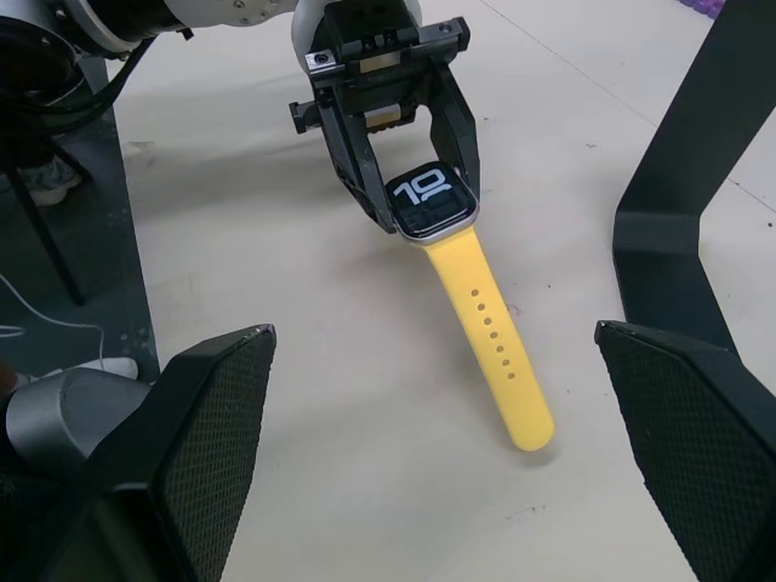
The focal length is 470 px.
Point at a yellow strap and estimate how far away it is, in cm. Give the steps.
Position in the image: (458, 261)
Edges: (448, 239), (539, 448)
Size in the image = √((539 − 448)² + (448 − 239)²) = 228 px
True size ≈ 10.0 cm
Depth = focal length × true size ÷ size in the image = 470 × 10.0 ÷ 228 = 20.6 cm
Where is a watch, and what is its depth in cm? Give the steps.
Position in the image: (434, 206)
Edges: (413, 170), (553, 427)
Size in the image = √((553 − 413)² + (427 − 170)²) = 293 px
True size ≈ 12.9 cm
Depth = focal length × true size ÷ size in the image = 470 × 12.9 ÷ 293 = 20.7 cm
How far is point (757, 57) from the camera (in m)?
0.210
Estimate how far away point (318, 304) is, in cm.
27.6
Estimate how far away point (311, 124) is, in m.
0.236
